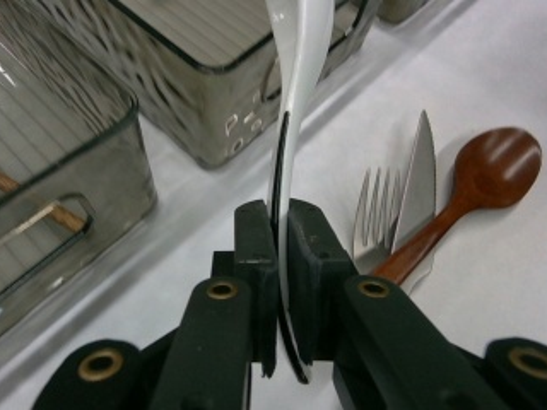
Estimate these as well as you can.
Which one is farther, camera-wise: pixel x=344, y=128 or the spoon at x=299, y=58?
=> pixel x=344, y=128
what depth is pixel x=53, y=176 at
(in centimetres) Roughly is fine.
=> 11 centimetres
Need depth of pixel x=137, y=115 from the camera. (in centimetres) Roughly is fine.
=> 12 centimetres
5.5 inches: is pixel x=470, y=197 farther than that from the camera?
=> yep
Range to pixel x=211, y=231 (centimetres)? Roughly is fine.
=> 19 centimetres
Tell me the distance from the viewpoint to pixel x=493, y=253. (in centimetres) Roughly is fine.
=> 21 centimetres
